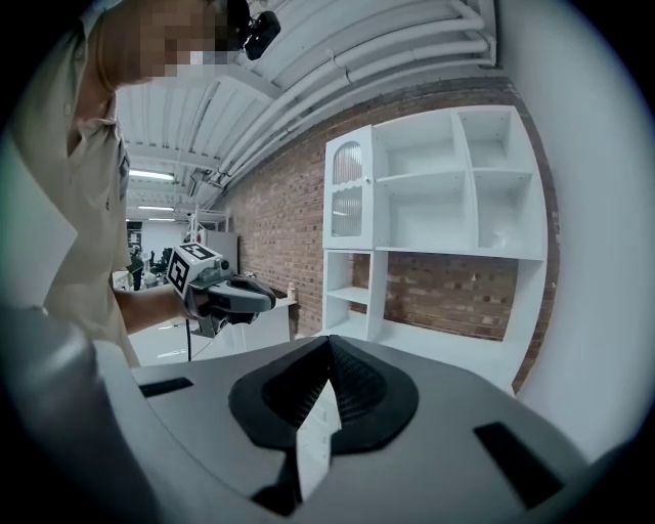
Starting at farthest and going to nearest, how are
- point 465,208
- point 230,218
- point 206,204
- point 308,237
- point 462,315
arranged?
point 206,204
point 230,218
point 308,237
point 462,315
point 465,208

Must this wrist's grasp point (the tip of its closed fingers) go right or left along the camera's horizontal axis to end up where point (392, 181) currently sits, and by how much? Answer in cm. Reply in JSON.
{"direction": "right", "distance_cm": 30.0}

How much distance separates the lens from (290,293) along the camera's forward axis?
4.775 ft

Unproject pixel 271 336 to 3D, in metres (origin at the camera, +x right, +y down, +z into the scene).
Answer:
(-0.533, 0.695, 1.295)

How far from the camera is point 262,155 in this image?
1.830m

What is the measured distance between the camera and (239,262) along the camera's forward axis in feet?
7.899

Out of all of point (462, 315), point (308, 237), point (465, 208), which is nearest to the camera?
point (465, 208)

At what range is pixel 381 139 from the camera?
73.1cm

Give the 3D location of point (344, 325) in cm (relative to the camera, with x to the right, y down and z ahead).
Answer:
(9.8, 43.2, 97.8)

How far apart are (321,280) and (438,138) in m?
1.293

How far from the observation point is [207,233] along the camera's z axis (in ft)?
6.334

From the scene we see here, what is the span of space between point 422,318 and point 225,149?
3434mm

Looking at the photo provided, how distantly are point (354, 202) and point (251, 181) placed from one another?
2.159m

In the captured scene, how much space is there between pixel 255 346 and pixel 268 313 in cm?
31.2

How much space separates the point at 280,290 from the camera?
5.589ft

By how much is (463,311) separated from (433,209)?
601 mm

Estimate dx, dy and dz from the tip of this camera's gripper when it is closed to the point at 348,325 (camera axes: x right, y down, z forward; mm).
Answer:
(131, 377, 865)

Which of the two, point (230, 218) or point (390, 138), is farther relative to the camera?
point (230, 218)

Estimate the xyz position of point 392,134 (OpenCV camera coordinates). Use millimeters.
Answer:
(344, -692, 675)

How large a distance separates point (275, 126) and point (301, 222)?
1082 millimetres

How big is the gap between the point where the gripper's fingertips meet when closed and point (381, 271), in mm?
743

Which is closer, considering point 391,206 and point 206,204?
point 391,206

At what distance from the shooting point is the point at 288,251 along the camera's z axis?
1589 millimetres

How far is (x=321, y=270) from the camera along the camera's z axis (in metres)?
1.317

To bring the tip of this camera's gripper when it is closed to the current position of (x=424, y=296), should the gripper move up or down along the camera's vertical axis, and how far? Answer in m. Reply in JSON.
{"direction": "down", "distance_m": 0.161}

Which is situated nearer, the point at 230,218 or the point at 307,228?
the point at 307,228

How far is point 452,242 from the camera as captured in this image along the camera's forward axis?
2.201 ft
